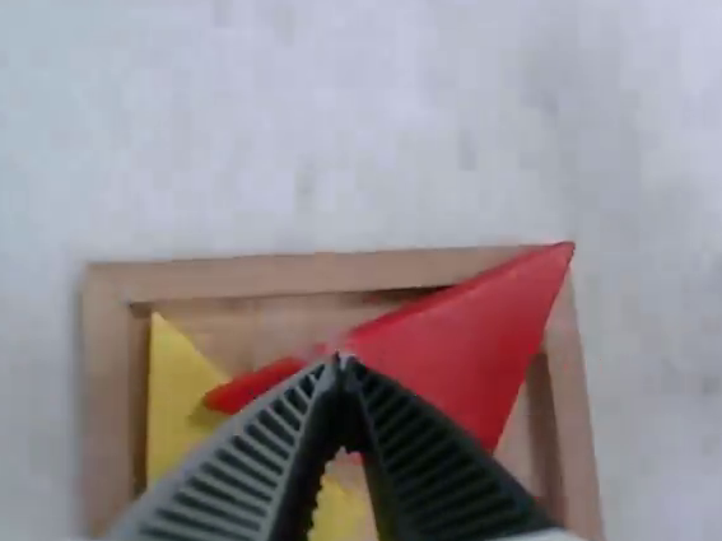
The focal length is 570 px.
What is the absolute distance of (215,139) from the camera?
14.9 centimetres

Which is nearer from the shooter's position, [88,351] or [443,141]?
[88,351]

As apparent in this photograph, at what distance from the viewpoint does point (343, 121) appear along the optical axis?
15.5 cm

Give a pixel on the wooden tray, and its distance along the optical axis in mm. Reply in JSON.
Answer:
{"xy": [106, 350], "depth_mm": 137}

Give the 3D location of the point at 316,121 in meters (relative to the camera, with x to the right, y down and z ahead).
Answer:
(-0.012, -0.040, 0.154)

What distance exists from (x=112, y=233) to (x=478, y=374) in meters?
0.10

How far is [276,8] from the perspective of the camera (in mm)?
157

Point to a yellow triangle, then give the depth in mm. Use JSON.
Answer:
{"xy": [173, 388], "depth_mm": 138}

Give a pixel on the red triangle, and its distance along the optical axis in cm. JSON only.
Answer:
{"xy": [465, 341], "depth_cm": 14.2}

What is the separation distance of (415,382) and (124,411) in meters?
0.07

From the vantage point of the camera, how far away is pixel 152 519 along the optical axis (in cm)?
8.2

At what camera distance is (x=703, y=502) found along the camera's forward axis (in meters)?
0.15

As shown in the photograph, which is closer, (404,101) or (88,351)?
(88,351)

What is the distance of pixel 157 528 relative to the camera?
80mm

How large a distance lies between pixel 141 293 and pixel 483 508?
0.312 feet

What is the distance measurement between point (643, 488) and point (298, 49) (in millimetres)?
149

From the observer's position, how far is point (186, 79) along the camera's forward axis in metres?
0.15

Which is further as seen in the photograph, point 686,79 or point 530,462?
point 686,79

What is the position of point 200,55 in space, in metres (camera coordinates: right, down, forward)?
(-0.042, -0.056, 0.152)

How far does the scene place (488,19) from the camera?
0.17 metres
